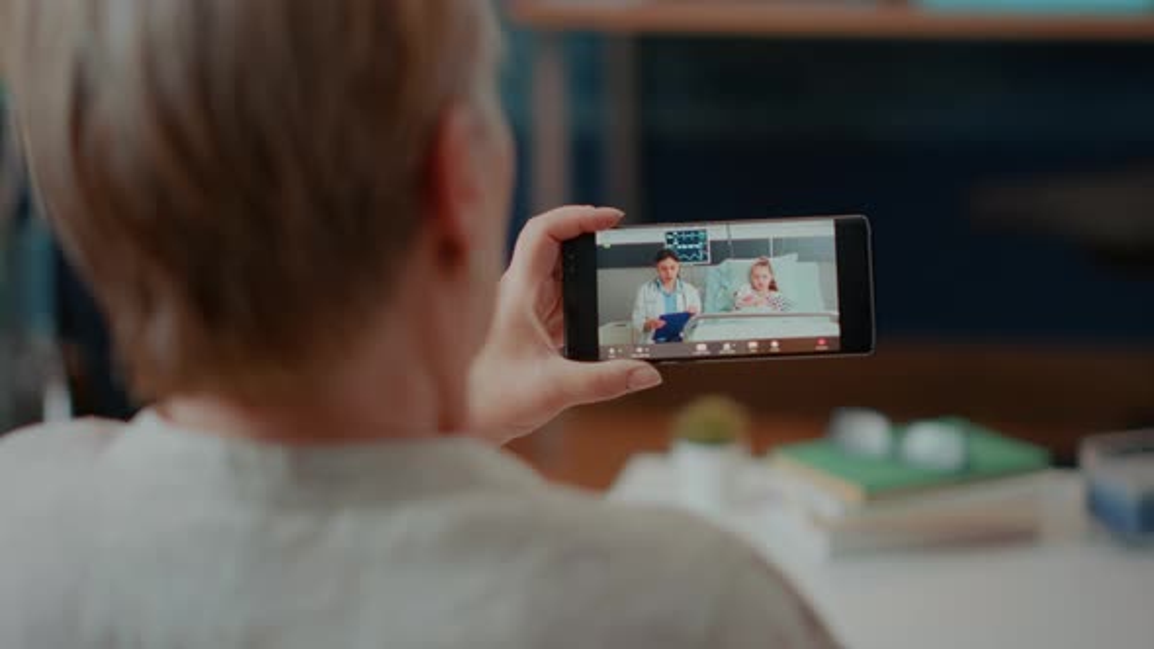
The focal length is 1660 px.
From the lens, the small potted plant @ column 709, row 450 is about 50.6 inches away.
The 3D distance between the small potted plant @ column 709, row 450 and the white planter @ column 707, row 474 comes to 0.8 inches.
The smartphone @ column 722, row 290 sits 34.4 inches from the camera.
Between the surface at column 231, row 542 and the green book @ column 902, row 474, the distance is 25.2 inches.
